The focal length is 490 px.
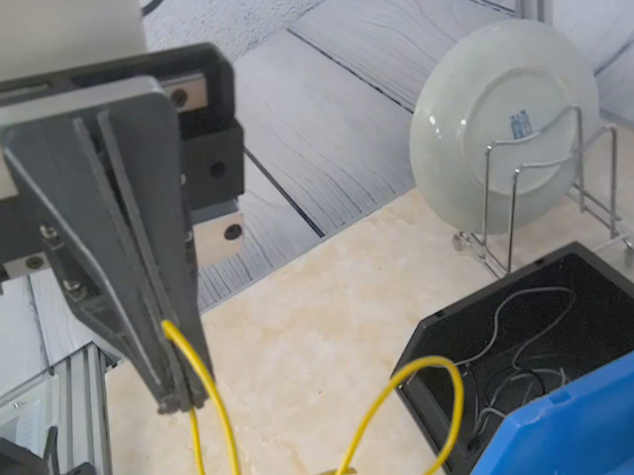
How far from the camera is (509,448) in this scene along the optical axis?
0.294 meters

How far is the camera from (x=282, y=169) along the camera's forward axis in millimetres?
665

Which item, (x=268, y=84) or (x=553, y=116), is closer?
(x=553, y=116)

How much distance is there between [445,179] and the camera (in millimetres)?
478

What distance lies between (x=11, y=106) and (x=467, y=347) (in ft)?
1.264

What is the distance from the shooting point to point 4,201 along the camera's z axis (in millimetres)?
137

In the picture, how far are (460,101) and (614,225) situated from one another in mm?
202

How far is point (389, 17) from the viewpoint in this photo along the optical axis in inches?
25.34

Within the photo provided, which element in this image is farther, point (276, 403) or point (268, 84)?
point (268, 84)

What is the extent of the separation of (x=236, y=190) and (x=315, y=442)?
34.1cm

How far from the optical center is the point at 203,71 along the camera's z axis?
0.505ft

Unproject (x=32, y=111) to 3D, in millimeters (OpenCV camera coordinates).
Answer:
(-76, -30, 130)

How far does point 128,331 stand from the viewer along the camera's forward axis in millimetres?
123

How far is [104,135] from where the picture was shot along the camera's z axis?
0.128 metres

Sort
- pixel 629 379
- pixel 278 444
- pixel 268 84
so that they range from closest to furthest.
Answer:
1. pixel 629 379
2. pixel 278 444
3. pixel 268 84

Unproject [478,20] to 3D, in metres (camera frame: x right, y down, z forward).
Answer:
(0.195, -0.242, 0.692)

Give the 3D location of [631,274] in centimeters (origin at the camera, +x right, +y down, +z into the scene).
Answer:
(28.2, 3.7, 47.6)

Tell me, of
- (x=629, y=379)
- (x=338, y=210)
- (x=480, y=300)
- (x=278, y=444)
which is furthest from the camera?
(x=338, y=210)

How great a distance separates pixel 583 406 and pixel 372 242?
356 millimetres

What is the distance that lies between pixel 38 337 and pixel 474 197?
22.48 inches

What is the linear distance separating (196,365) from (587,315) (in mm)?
403

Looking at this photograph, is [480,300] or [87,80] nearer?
[87,80]

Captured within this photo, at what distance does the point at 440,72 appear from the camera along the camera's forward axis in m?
0.476
